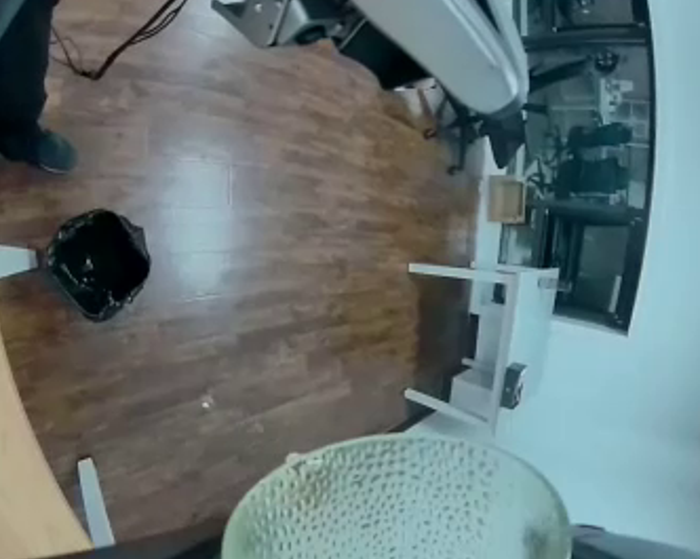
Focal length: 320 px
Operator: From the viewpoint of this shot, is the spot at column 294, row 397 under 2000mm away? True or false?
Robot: True
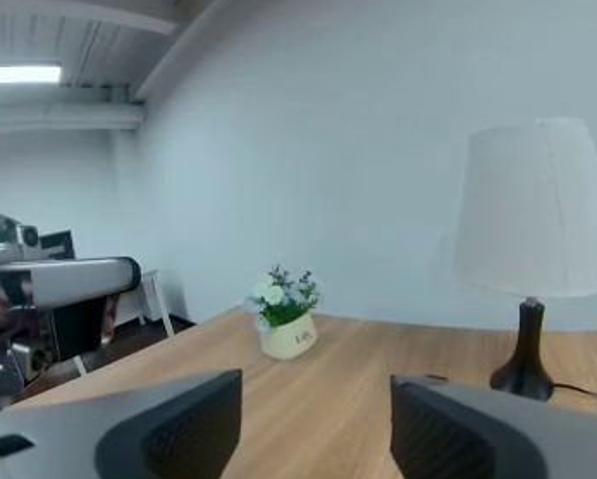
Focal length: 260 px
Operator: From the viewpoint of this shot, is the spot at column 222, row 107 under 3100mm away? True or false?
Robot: True
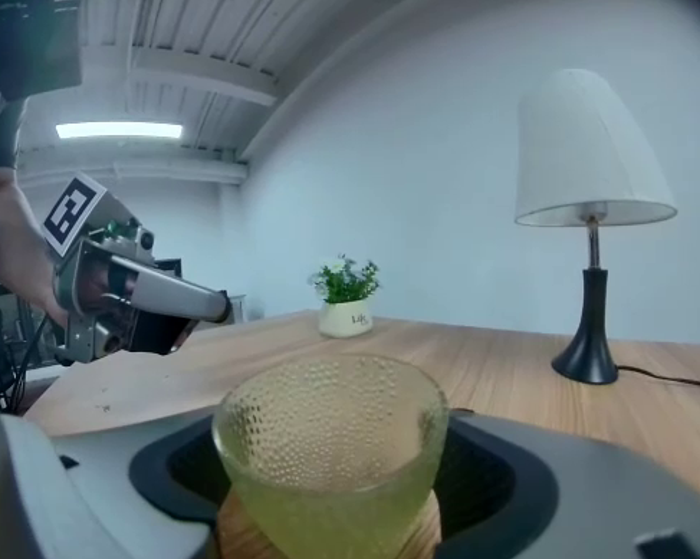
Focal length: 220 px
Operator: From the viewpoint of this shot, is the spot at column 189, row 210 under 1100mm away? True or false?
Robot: False
